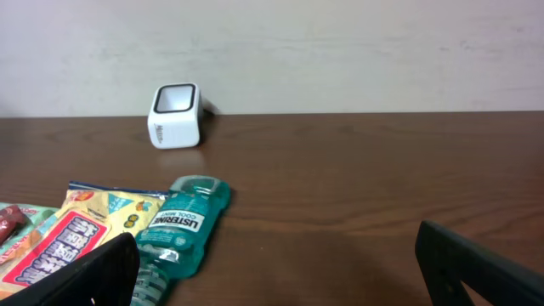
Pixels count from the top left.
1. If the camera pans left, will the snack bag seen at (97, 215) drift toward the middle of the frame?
Yes.
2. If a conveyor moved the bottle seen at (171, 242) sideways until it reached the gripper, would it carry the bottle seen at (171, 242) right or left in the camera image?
Right.
